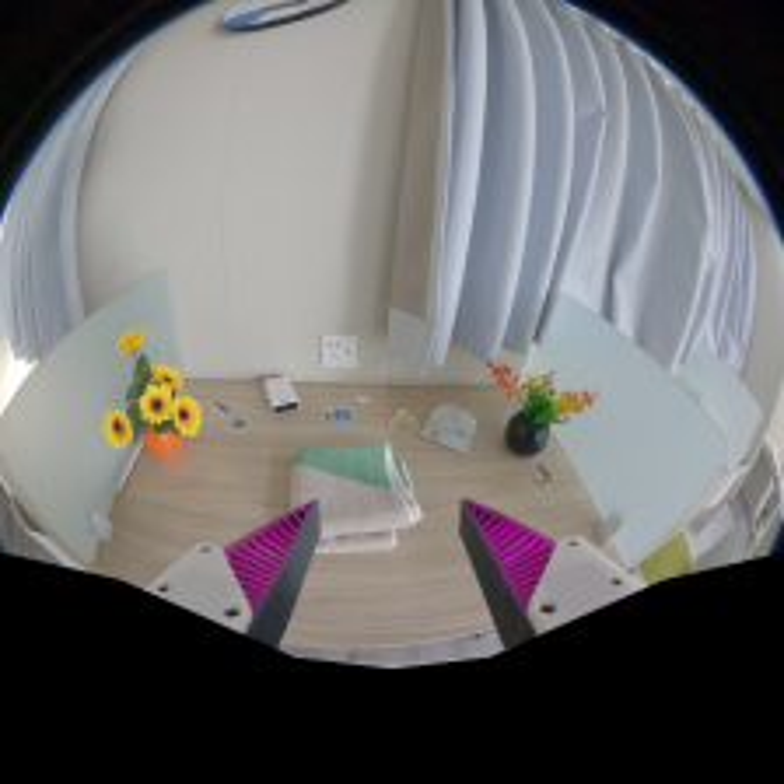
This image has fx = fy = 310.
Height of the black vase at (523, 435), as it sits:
8.0 cm.
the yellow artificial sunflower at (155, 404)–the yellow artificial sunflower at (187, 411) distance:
6.5 cm.
